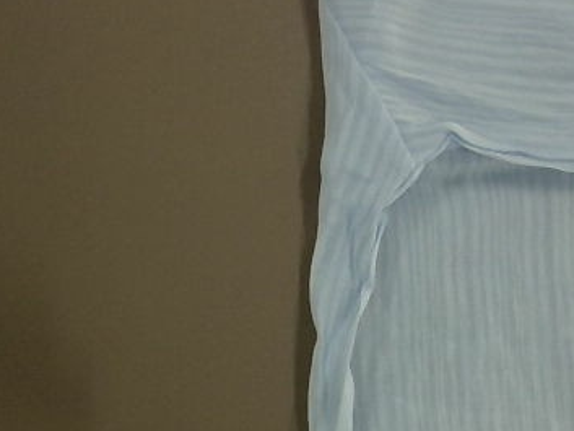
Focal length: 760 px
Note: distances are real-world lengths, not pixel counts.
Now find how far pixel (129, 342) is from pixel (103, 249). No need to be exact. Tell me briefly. As the crow flies, pixel (103, 249) to pixel (129, 342) is 0.03 meters.
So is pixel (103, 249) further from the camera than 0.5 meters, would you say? no
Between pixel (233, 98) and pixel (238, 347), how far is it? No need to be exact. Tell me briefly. Straight-line distance, pixel (238, 347) to pixel (233, 98): 0.09 meters.
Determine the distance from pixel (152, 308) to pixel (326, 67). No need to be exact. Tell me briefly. From pixel (152, 308) to pixel (326, 67) it is 0.11 meters.
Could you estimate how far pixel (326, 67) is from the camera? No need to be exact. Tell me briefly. The depth of pixel (326, 67) is 0.29 meters.
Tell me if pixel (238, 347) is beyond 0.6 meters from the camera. no
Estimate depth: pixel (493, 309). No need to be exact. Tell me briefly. Pixel (493, 309) sits 0.29 meters from the camera.
